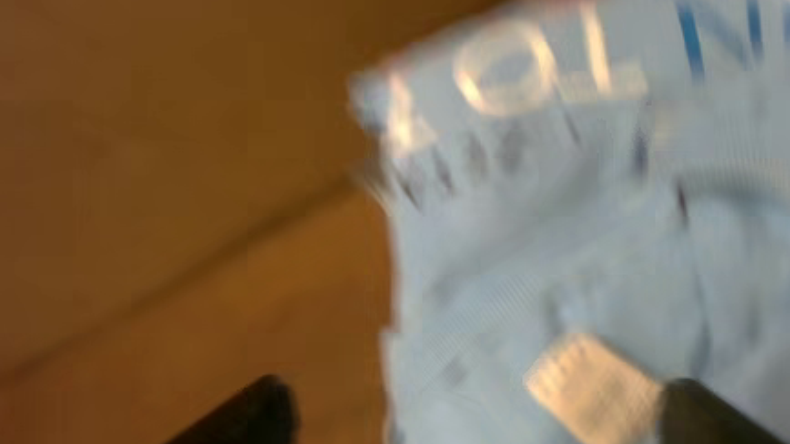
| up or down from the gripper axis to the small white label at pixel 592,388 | down |
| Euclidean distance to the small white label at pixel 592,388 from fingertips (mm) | 120 |
